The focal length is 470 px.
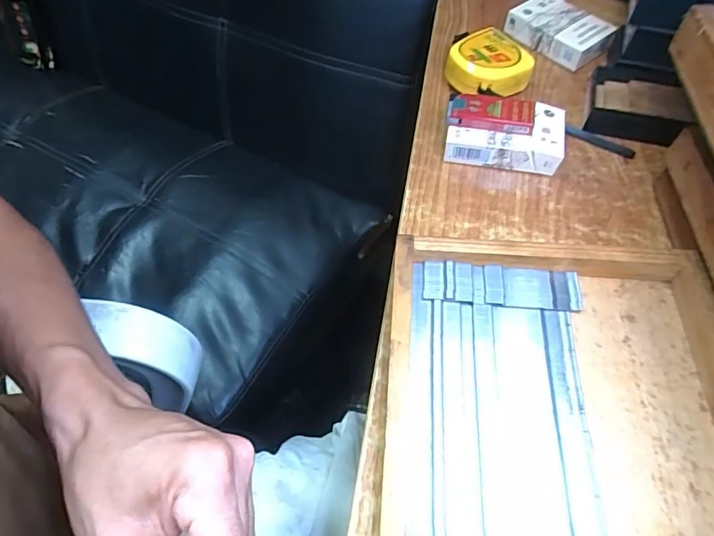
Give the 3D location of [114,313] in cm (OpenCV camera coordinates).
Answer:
(-22.0, 4.1, 43.2)

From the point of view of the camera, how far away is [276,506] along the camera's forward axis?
1.218 feet

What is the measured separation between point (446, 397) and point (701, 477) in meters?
0.140

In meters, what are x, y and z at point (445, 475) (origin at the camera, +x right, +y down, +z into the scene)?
(0.049, 0.113, 0.259)

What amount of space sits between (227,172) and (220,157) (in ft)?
0.207

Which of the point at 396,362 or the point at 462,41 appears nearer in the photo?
the point at 396,362

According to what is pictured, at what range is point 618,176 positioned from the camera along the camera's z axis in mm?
382

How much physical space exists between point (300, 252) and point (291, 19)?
1.180 feet

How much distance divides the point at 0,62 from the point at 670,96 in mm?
1376

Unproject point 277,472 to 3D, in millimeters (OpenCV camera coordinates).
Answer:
(-67, 174, 403)

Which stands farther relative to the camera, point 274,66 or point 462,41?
point 274,66

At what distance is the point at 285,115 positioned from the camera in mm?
857

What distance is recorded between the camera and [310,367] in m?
0.950

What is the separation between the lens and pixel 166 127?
950mm

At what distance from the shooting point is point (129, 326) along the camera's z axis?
43.8cm

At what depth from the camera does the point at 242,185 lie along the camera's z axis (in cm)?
84.4

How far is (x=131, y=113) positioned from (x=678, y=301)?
40.78 inches

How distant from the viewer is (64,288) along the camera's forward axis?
323mm

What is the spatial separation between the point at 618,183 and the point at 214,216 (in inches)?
24.37

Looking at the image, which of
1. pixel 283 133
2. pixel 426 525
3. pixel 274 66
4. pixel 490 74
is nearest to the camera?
pixel 426 525

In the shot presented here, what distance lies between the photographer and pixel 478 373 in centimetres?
29.1

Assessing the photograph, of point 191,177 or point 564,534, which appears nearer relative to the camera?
point 564,534

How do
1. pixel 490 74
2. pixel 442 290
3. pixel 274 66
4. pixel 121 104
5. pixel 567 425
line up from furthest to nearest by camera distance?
pixel 121 104, pixel 274 66, pixel 490 74, pixel 442 290, pixel 567 425
